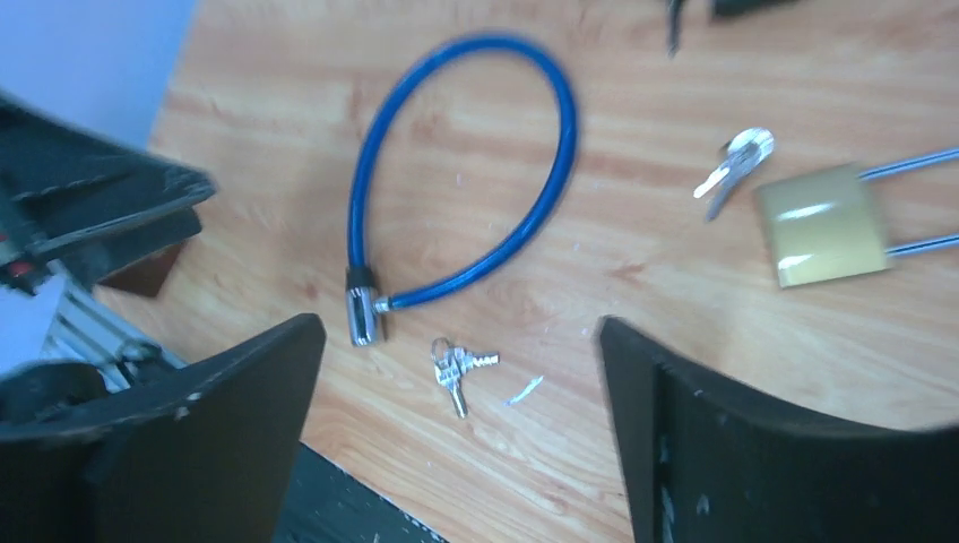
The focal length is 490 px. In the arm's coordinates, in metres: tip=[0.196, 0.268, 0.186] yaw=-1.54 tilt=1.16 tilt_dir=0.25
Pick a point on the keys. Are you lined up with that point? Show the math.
Keys: pixel (456, 368)
Spot straight below the gripper: (597, 354)
Offset right in the image ≈ -0.096 m
Offset up in the image ≈ -0.006 m
Image right, in the arm's axes = (cos(yaw), sin(yaw)) = (cos(-1.54), sin(-1.54)) = (0.031, -1.000)
Image up, in the arm's axes = (-sin(yaw), cos(yaw)) = (1.000, 0.031)
Move = offset right × image right + offset up × image up = -0.096 × (0.031, -1.000) + (-0.006) × (1.000, 0.031) = (-0.009, 0.096) m
New position = tip + move = (0.196, 0.268) + (-0.009, 0.096) = (0.187, 0.364) m
Length of the move = √((-0.009)² + 0.096²) = 0.096 m
Lined up (within 0.02 m)? 0.096 ≥ 0.02, so no
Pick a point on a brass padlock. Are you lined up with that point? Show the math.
Brass padlock: pixel (820, 226)
Spot straight below the gripper: (597, 354)
Offset right in the image ≈ 0.119 m
Offset up in the image ≈ 0.056 m
Image right, in the arm's axes = (cos(yaw), sin(yaw)) = (cos(-1.54), sin(-1.54)) = (0.031, -1.000)
Image up, in the arm's axes = (-sin(yaw), cos(yaw)) = (1.000, 0.031)
Move = offset right × image right + offset up × image up = 0.119 × (0.031, -1.000) + 0.056 × (1.000, 0.031) = (0.060, -0.117) m
New position = tip + move = (0.196, 0.268) + (0.060, -0.117) = (0.256, 0.151) m
Length of the move = √(0.060² + (-0.117)²) = 0.131 m
Lined up (within 0.02 m)? 0.131 ≥ 0.02, so no
